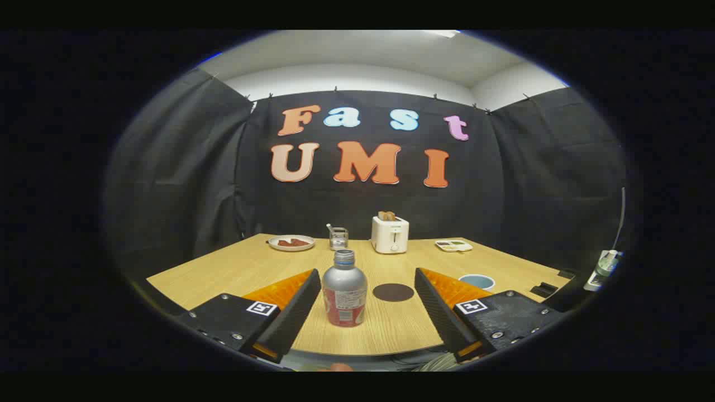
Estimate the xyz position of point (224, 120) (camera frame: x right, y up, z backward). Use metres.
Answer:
(-0.792, 0.581, -0.713)

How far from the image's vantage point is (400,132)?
0.87m

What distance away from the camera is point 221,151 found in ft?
2.49

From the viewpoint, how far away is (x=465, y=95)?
102.3 cm

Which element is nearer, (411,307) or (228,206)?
(411,307)

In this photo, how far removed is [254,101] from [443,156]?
4.166 feet

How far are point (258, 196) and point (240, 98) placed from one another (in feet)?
2.51

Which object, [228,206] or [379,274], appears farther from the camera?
[228,206]

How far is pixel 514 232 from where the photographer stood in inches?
29.61

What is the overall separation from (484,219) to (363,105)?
3.258ft

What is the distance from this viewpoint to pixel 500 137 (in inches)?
32.26

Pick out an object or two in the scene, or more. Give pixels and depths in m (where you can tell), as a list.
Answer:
- silver bottle (345, 295): 0.210 m
- dark round coaster (394, 292): 0.354 m
- light blue cup (477, 281): 0.276 m
- wooden table (246, 268): 0.420 m
- small white tray (452, 245): 0.666 m
- small glass (337, 238)

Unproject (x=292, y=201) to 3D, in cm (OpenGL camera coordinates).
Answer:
(-36.0, 3.9, -90.2)

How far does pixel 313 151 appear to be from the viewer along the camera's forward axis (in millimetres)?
883

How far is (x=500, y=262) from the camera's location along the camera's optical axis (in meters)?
0.46

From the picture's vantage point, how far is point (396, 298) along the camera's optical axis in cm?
32.5

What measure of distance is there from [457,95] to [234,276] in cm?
175.1

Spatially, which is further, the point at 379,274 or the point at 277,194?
the point at 277,194
